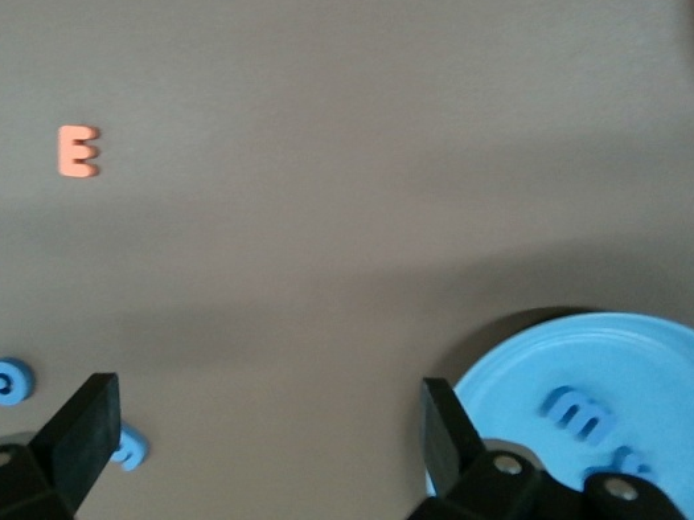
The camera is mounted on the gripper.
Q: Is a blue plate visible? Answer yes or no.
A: yes
